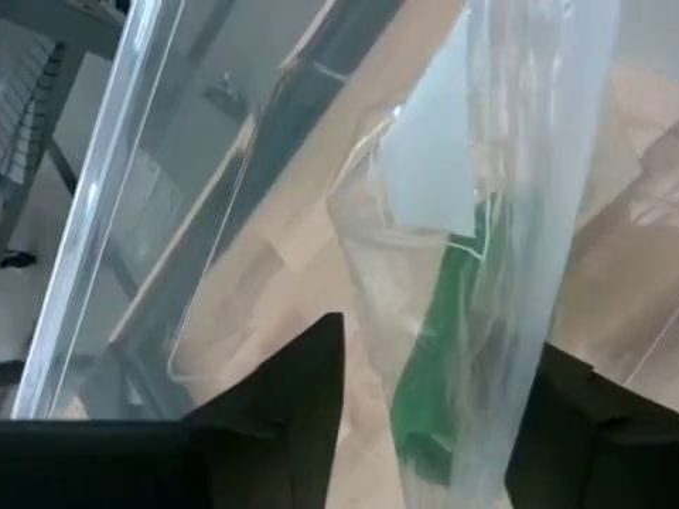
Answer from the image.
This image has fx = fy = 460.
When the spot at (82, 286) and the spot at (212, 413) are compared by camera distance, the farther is the spot at (82, 286).
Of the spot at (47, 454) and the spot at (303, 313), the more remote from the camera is the spot at (303, 313).
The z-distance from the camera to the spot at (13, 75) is 107.6 cm.
